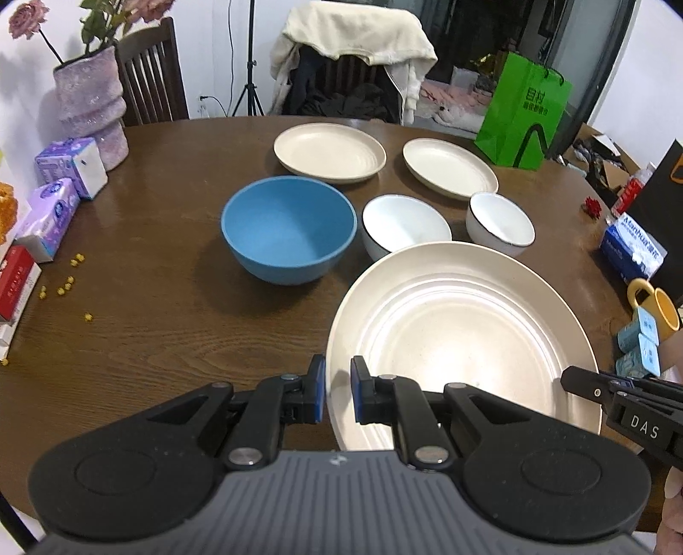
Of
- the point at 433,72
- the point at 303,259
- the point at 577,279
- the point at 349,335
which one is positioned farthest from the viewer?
the point at 433,72

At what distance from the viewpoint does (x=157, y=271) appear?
1.179ft

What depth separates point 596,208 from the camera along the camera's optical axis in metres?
0.60

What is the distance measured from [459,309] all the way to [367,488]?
0.567 feet

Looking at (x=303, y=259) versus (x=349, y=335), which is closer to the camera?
(x=349, y=335)

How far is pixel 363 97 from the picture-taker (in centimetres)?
122.2

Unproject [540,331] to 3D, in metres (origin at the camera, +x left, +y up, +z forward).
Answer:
(-0.147, -0.035, 0.199)

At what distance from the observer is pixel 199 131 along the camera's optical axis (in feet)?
1.89

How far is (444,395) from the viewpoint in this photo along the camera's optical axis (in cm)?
9.5

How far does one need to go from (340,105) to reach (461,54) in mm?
3086

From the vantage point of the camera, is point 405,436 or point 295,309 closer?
point 405,436

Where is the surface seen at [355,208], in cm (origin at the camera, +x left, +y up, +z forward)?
(-2.4, 11.4, 47.3)

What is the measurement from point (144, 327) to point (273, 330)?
0.15 metres

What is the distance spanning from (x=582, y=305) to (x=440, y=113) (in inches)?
103.96

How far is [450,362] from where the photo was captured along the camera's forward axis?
0.613ft

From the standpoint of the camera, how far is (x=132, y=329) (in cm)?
30.8

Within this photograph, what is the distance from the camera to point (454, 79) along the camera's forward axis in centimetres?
304.9

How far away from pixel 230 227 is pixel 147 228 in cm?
17.0

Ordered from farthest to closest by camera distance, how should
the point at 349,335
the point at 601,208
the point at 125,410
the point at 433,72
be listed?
the point at 433,72
the point at 601,208
the point at 125,410
the point at 349,335

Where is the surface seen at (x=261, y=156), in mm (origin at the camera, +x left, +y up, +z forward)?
(140, 230, 531)

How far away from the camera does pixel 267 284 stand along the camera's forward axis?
14.60 inches

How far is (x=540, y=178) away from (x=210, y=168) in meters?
0.76

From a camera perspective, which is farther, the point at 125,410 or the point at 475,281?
the point at 125,410
